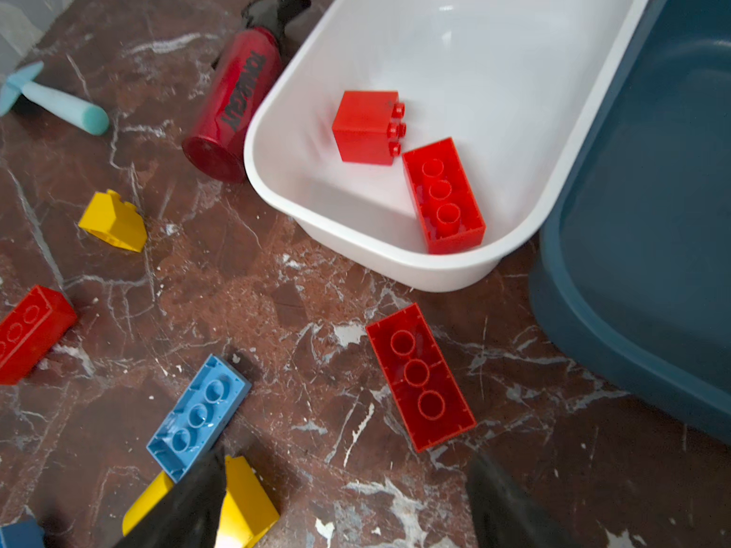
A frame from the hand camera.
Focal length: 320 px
Question: If the gripper was sweeping rightward in the camera view to line up with the yellow lego at (113, 221) and stopped now, which describes its error, stopped short or overshot? Format: JSON
Answer: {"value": "overshot"}

Question: Would a small pan to the right move the yellow lego at (113, 221) closer to the edge of the picture? Format: JSON
Answer: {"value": "yes"}

Question: If an ultrasonic sensor beside the lens pinged both, which echo would return last: the yellow lego at (113, 221) or the red lego at (430, 402)? Format: JSON
Answer: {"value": "the yellow lego"}

